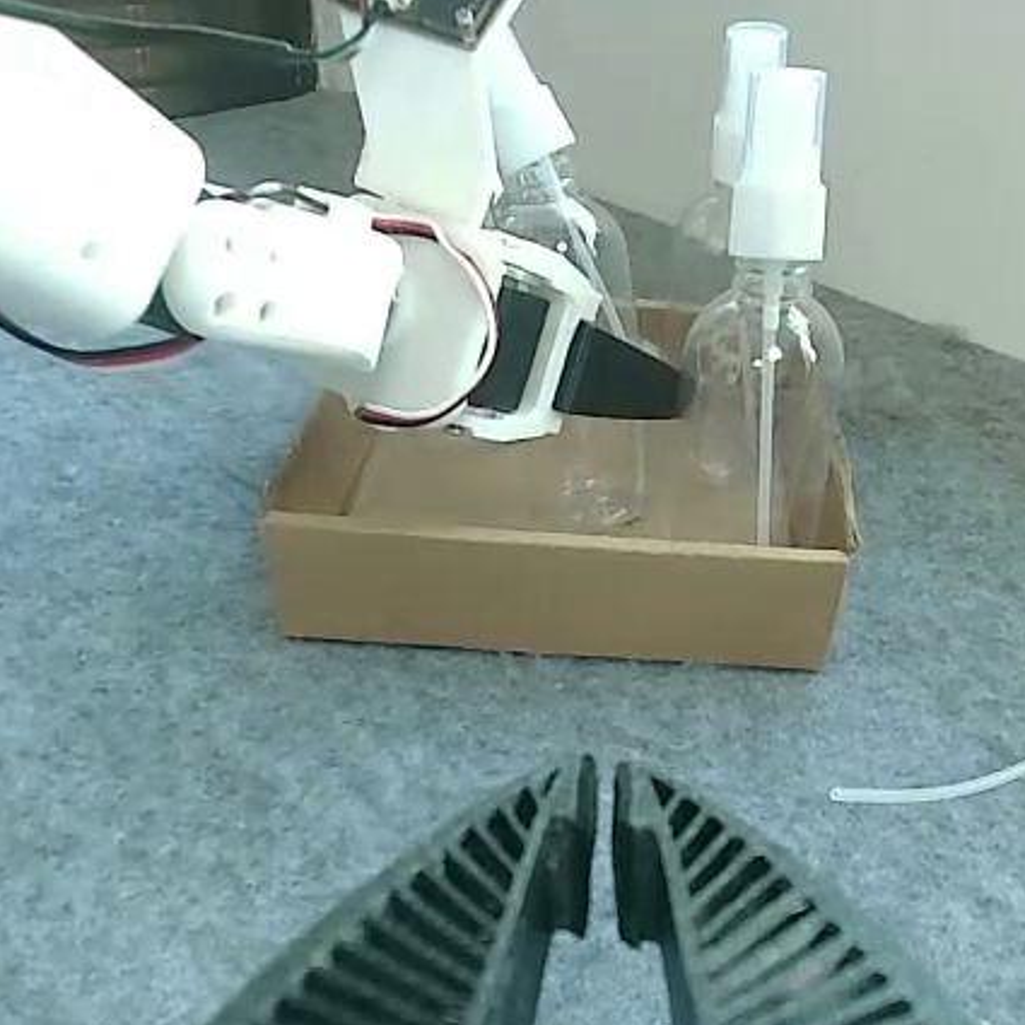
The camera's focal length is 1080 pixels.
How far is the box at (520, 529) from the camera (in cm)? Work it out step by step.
Real size ≈ 15.0 cm
Edge pixels: (266, 513), (851, 552)
Size in pixels = √((851 - 266)² + (552 - 513)²) = 586 px
Distance from the camera = focal length × real size / size in pixels = 1080 × 15.0 / 586 = 27.6 cm
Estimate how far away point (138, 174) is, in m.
0.199
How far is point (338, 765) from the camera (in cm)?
26.6
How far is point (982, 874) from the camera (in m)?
0.256
